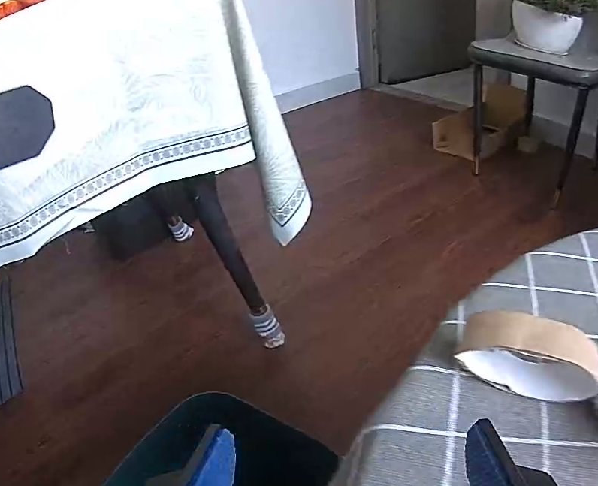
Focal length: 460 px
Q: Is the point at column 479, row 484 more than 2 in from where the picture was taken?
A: Yep
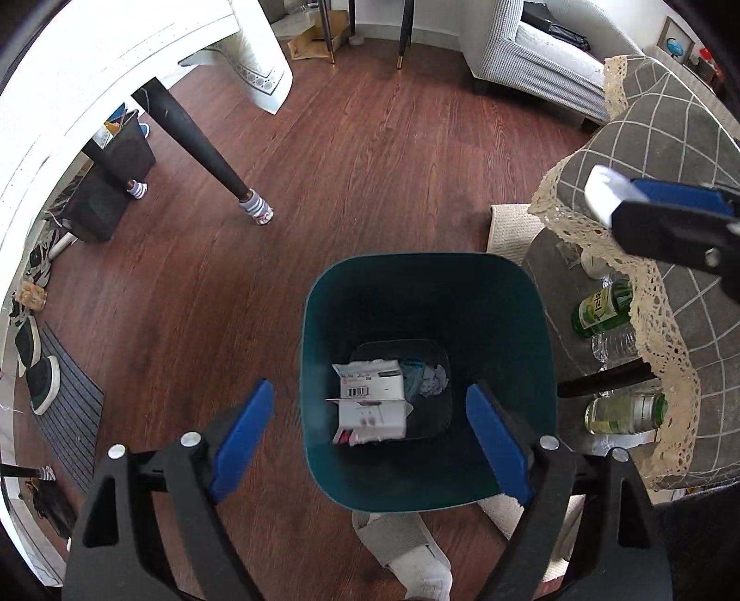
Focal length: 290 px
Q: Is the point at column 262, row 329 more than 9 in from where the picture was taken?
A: Yep
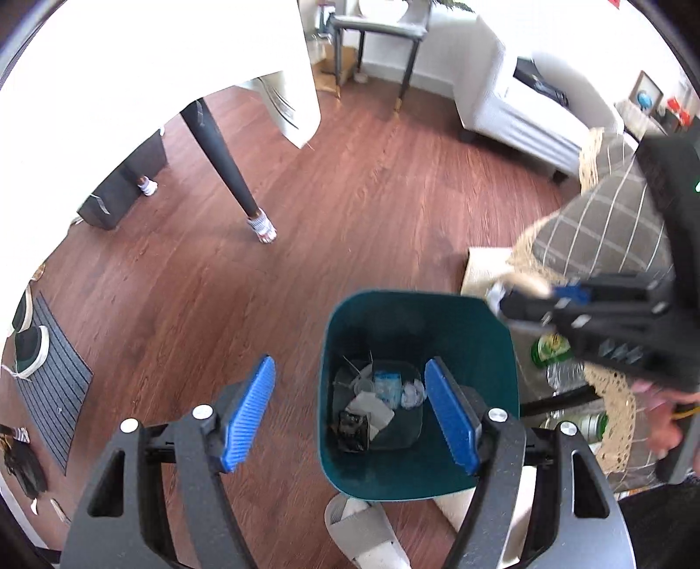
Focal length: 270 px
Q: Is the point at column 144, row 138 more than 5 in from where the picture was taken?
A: Yep
